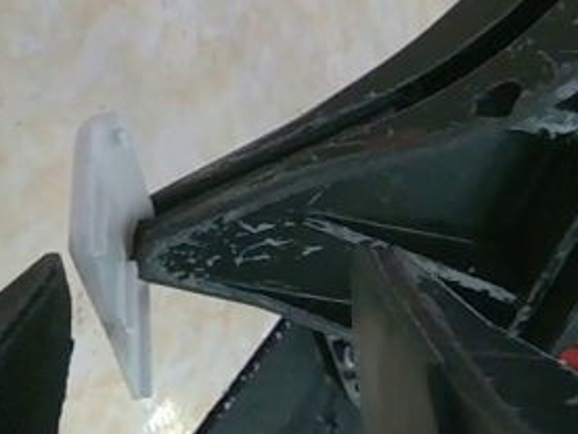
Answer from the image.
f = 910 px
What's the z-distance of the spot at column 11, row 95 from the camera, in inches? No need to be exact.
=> The camera is 13 inches from the spot at column 11, row 95.
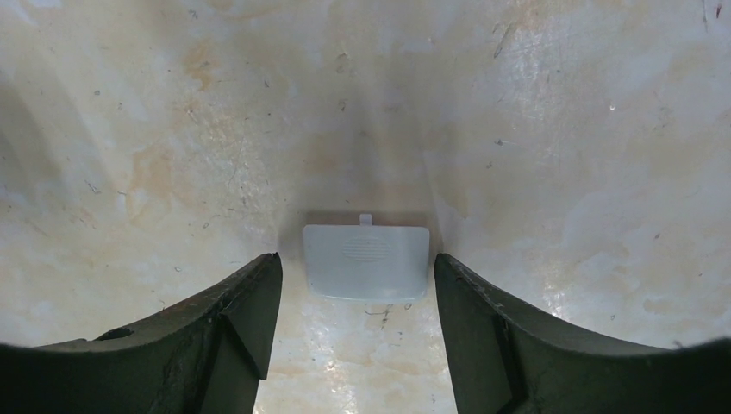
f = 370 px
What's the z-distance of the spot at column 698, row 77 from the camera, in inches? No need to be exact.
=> The camera is 4 inches from the spot at column 698, row 77.
